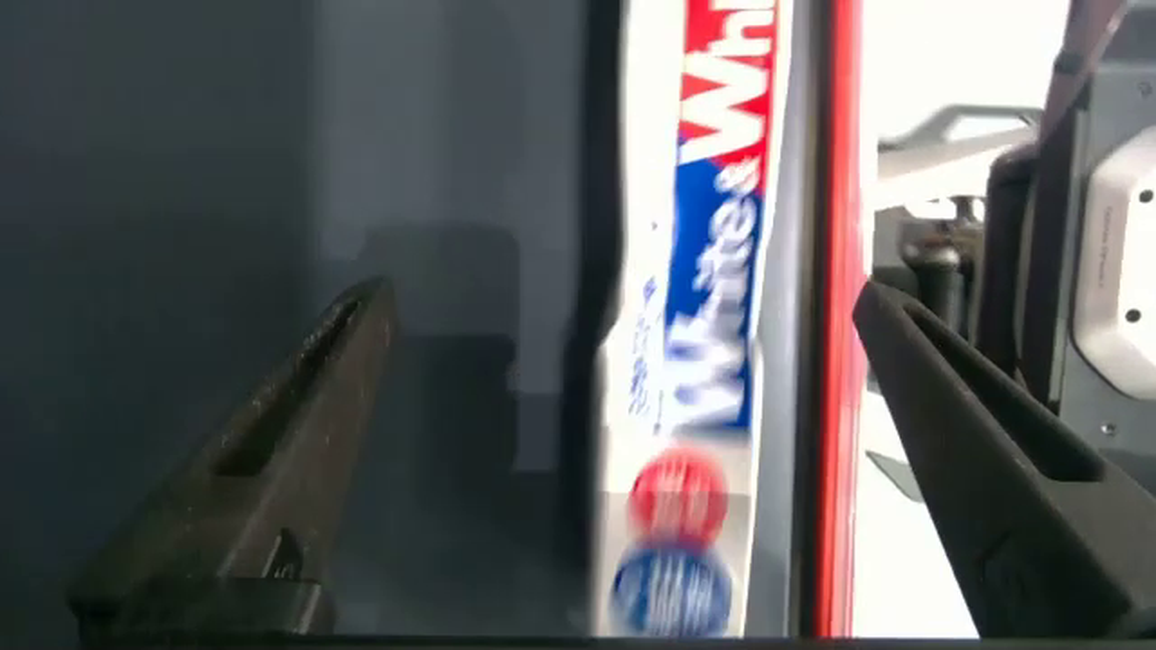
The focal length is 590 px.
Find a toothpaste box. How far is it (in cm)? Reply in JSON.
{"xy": [705, 46], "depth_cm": 14.5}
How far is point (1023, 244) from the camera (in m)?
0.35
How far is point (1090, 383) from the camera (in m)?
0.30
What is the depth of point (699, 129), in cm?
14.6
